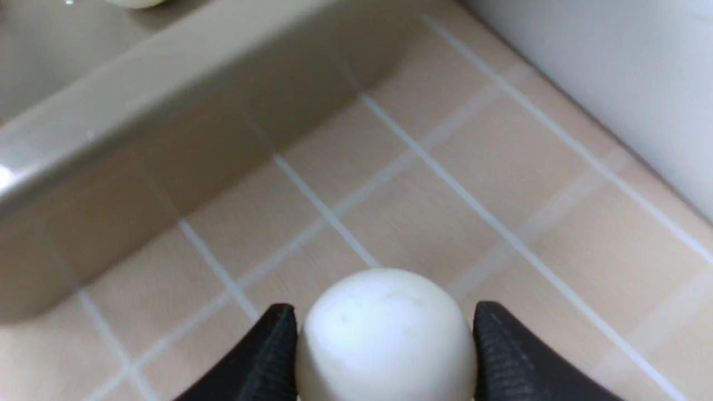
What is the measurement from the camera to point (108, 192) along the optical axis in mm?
117

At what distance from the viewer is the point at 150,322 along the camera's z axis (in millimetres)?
158

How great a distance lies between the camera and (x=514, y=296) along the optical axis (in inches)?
6.04

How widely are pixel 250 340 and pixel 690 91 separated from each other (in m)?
0.14

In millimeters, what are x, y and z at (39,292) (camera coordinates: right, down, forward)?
(-92, 23, 143)

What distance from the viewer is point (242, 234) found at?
166 mm

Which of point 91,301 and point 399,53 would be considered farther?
point 399,53

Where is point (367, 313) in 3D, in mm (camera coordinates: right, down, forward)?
(0, 20, 97)

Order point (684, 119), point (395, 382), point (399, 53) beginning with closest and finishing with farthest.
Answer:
point (395, 382) → point (684, 119) → point (399, 53)

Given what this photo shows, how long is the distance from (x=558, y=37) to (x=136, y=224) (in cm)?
14.9

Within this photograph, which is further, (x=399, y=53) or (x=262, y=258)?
(x=399, y=53)

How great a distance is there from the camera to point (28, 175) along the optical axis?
0.248 ft

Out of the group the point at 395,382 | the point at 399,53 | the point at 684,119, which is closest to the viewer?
the point at 395,382

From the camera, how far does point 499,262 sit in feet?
0.52

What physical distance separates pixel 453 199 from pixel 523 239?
0.083 ft

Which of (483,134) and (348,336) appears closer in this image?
(348,336)

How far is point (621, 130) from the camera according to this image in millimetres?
171

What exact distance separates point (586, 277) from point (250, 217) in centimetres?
10.8

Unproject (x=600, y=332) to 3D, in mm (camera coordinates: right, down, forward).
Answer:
(68, 36, 148)

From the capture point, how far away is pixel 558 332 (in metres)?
0.15

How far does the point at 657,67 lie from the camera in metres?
0.15

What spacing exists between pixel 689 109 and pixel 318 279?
0.397 feet

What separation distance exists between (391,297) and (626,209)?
10.0 centimetres
